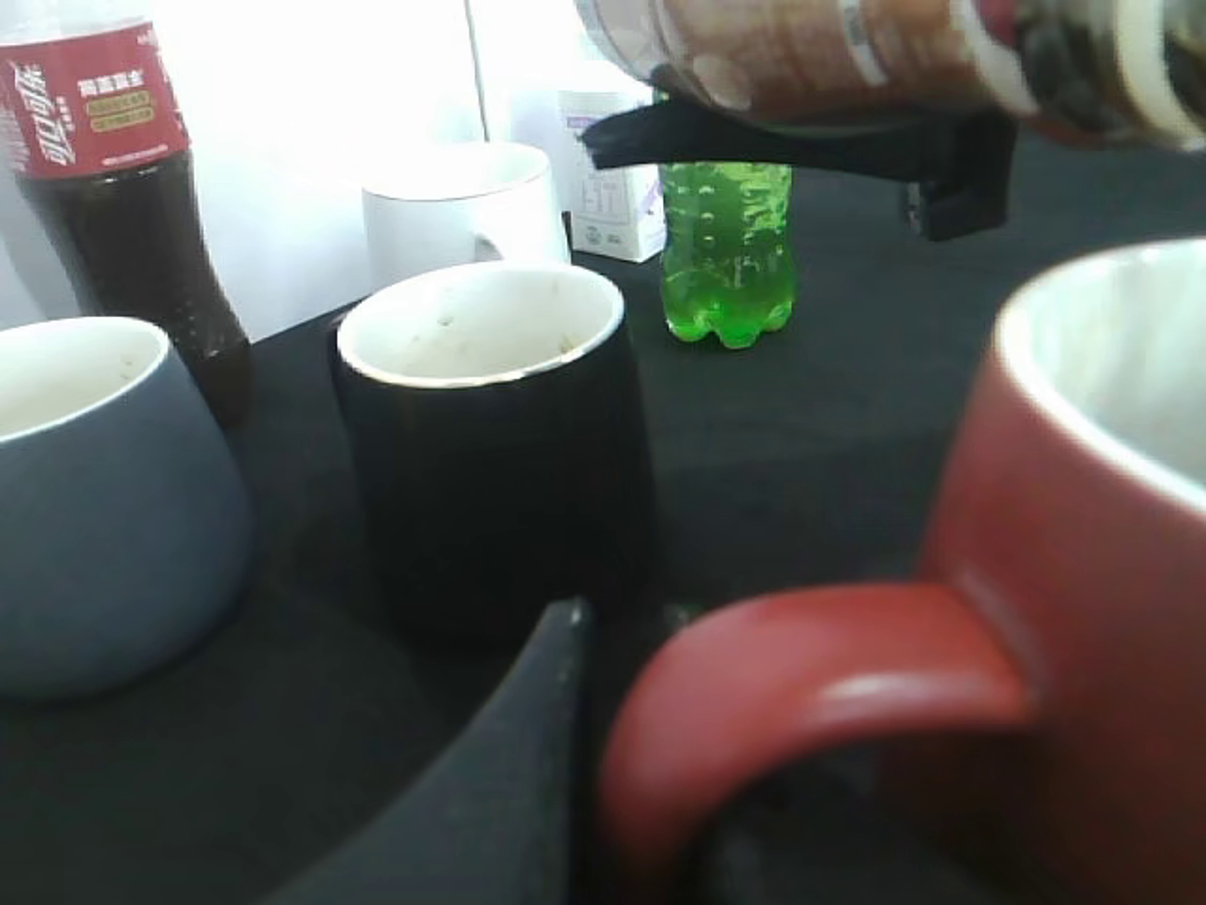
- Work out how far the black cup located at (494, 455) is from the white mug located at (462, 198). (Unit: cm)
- 16.2 cm
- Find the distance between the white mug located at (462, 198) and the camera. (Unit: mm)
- 358 mm
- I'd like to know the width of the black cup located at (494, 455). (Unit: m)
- 0.078 m
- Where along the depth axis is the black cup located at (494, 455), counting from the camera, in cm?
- 23.0 cm
